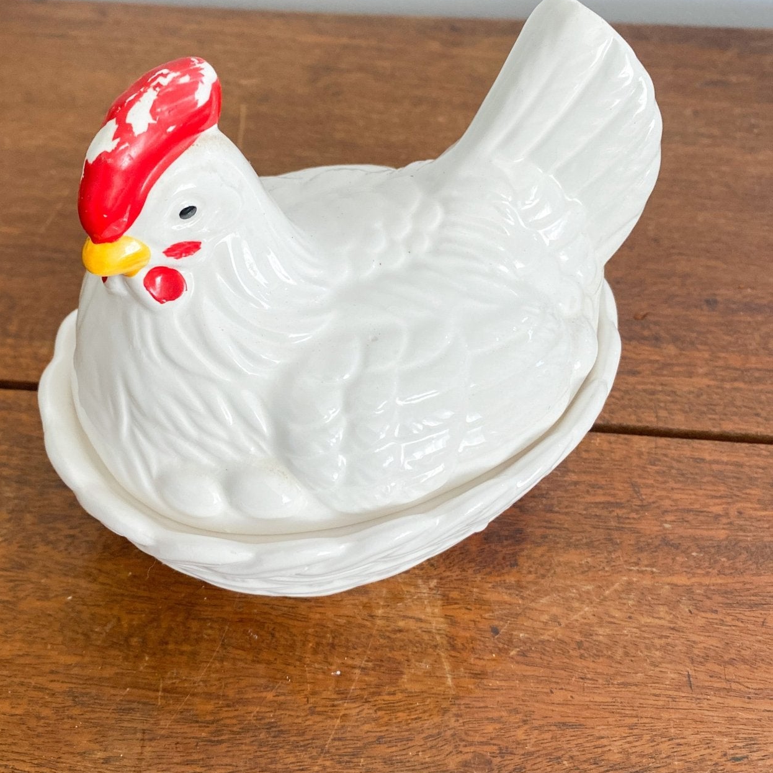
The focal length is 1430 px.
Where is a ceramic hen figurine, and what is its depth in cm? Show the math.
Location: (342, 310)
Opposite edges: (58, 468), (657, 132)
Size in the image = √((657 − 58)² + (468 − 132)²) = 687 px
Real size ≈ 20.0 cm
Distance = focal length × real size ÷ size in the image = 1430 × 20.0 ÷ 687 = 41.6 cm
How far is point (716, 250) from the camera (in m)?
0.59
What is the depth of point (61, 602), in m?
0.49
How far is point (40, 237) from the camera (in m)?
0.60
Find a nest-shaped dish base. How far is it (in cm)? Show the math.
Location: (313, 548)
Opposite edges: (90, 512), (588, 430)
Size in the image = √((588 − 90)² + (512 − 430)²) = 505 px
Real size ≈ 15.0 cm
Distance = focal length × real size ÷ size in the image = 1430 × 15.0 ÷ 505 = 42.5 cm
